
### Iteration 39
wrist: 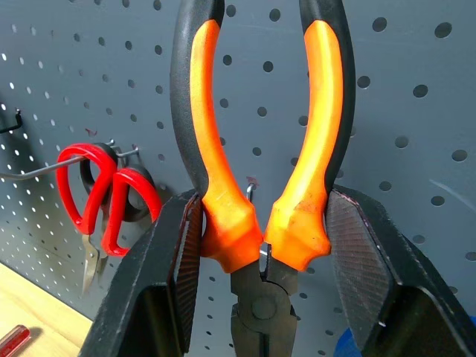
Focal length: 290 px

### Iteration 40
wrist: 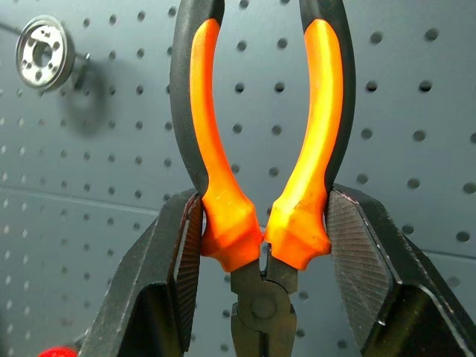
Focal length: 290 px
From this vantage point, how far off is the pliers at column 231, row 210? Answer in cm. 8.6 centimeters.
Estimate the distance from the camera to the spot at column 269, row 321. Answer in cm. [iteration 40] 9.1 centimeters.
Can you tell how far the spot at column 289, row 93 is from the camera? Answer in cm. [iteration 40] 19.3 centimeters.
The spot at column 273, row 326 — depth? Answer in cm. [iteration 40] 9.1 centimeters.
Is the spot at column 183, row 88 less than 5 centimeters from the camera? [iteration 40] No.
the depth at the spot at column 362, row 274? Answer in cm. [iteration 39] 7.1 centimeters.
